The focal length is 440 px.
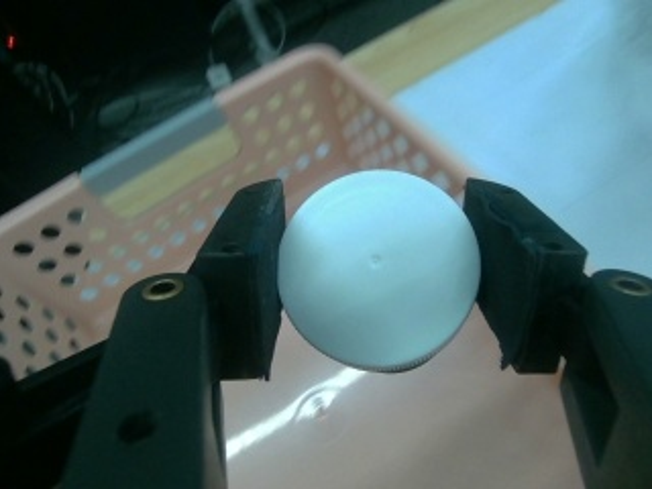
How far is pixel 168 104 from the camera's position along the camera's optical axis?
1591mm

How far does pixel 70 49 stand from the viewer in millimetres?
1543

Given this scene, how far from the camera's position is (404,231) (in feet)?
0.308

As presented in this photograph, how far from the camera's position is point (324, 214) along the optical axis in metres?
0.098

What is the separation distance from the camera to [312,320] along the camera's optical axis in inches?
3.66

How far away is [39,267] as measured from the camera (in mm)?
242

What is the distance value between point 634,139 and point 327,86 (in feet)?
0.608

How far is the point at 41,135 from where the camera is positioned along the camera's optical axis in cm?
122.9

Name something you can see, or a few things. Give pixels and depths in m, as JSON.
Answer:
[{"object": "round white cap", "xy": [382, 267], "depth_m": 0.091}, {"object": "pink perforated basket", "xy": [29, 272], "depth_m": 0.239}]

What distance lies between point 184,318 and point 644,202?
0.832 ft

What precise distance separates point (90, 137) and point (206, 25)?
550 mm

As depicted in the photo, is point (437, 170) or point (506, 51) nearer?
point (437, 170)

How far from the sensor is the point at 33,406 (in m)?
0.068

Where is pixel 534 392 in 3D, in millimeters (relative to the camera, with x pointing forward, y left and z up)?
(192, -94, -66)

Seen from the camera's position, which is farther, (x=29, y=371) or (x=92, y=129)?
(x=92, y=129)

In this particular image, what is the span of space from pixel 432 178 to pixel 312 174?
10.9 centimetres

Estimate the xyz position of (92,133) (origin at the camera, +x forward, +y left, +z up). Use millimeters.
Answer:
(1563, 805, 385)

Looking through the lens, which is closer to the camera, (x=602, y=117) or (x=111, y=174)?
(x=111, y=174)
